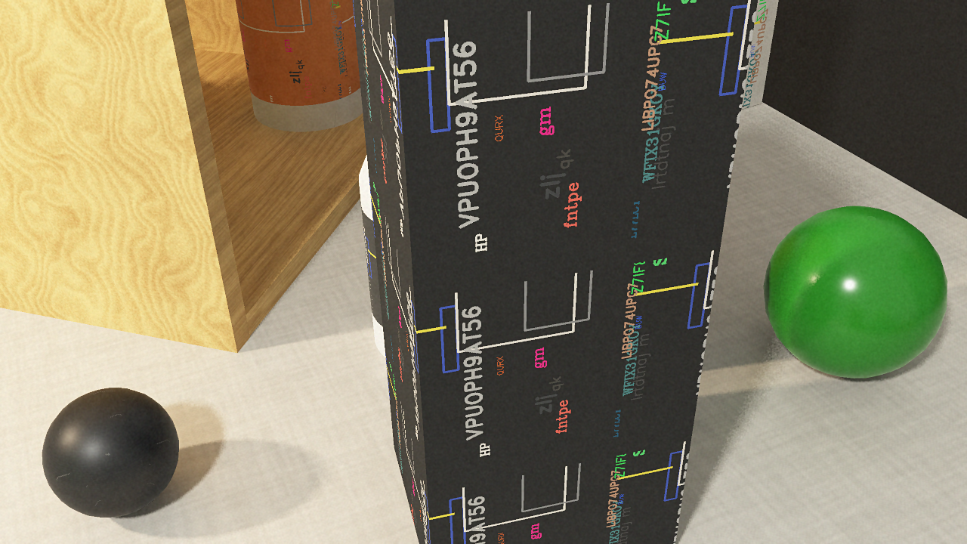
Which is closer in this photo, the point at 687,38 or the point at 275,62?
the point at 687,38

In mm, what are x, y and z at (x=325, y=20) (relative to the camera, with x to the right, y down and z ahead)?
(-79, -126, 475)

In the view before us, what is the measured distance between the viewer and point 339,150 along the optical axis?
0.48 metres

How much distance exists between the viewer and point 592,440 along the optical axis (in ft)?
0.82

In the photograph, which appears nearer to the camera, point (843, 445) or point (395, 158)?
point (395, 158)

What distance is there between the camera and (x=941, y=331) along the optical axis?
0.37m

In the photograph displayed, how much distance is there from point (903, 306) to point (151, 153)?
25.7 cm

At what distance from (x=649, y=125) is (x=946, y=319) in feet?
0.78

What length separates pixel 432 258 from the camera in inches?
8.08

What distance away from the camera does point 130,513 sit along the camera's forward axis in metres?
0.29

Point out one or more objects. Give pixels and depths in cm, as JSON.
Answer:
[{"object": "ball", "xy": [110, 452], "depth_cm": 27.8}]

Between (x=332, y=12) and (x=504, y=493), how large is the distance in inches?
11.94

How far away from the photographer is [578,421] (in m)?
0.24

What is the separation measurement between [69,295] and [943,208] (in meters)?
0.39

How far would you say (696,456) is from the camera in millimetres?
319

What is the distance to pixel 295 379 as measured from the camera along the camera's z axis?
354 mm

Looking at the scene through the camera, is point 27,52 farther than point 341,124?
No

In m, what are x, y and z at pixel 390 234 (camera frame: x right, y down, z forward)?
(-0.023, -0.009, 0.234)
